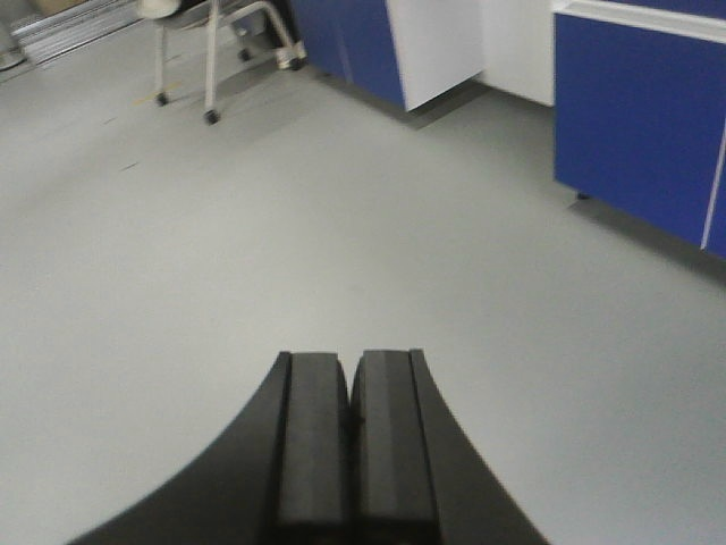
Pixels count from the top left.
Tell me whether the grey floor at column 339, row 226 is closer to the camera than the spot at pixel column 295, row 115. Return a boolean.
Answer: true
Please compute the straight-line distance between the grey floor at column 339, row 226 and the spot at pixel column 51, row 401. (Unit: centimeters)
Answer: 87.2
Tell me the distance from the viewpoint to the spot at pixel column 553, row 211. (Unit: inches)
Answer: 58.1
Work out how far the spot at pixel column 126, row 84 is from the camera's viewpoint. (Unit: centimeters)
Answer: 333.3
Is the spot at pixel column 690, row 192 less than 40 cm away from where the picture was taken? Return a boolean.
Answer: false
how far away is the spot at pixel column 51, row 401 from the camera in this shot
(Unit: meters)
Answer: 1.394
